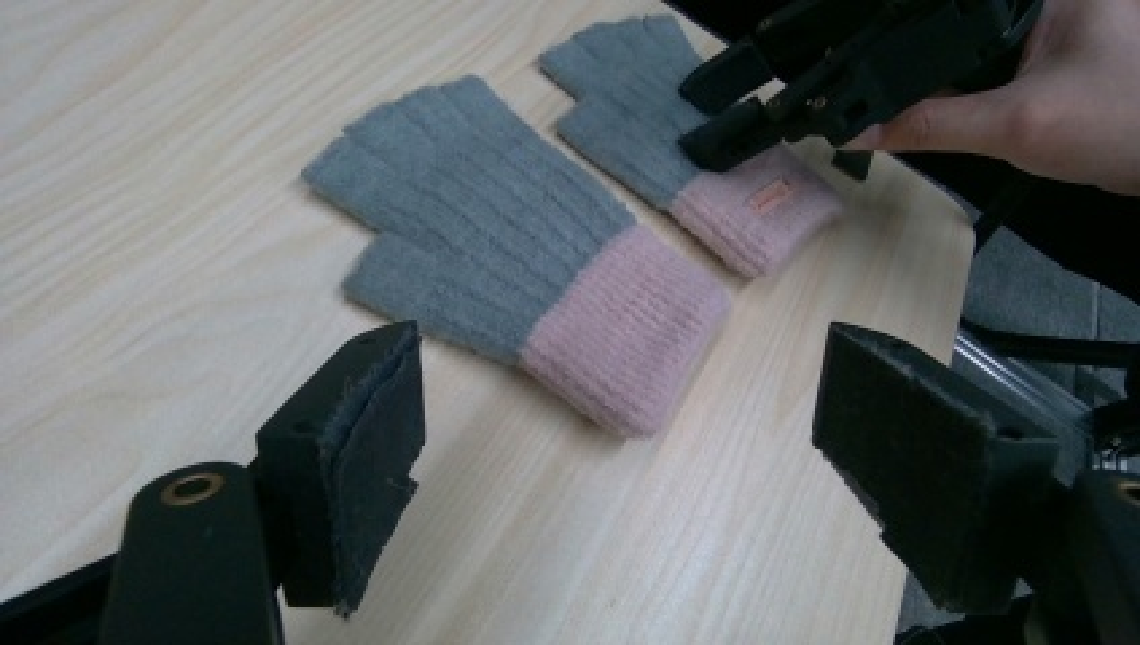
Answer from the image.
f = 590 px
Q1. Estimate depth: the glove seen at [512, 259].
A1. 21.3 cm

